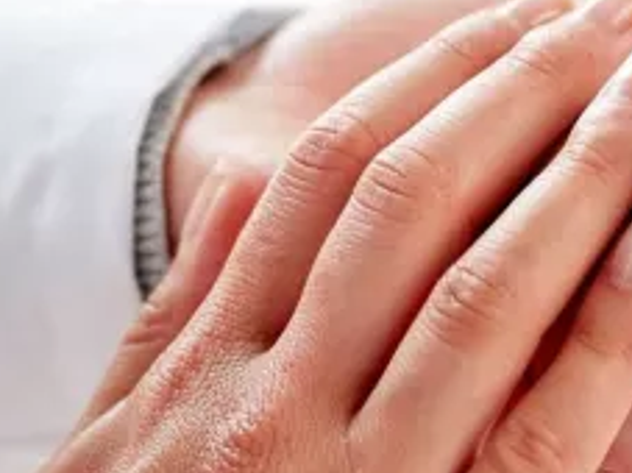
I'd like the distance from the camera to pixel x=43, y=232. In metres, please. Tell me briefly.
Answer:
The camera sees pixel x=43, y=232 at a depth of 0.625 m.
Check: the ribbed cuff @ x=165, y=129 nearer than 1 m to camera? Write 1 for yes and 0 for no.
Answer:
1
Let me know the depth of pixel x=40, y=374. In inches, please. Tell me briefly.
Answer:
Pixel x=40, y=374 appears at a camera distance of 24.9 in.
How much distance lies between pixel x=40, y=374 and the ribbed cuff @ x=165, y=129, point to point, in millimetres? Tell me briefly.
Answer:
The distance separating pixel x=40, y=374 and the ribbed cuff @ x=165, y=129 is roughly 52 mm.
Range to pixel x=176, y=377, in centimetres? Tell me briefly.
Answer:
Pixel x=176, y=377 is at a depth of 50.6 cm.
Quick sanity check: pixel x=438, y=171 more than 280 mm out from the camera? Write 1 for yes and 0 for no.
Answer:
1
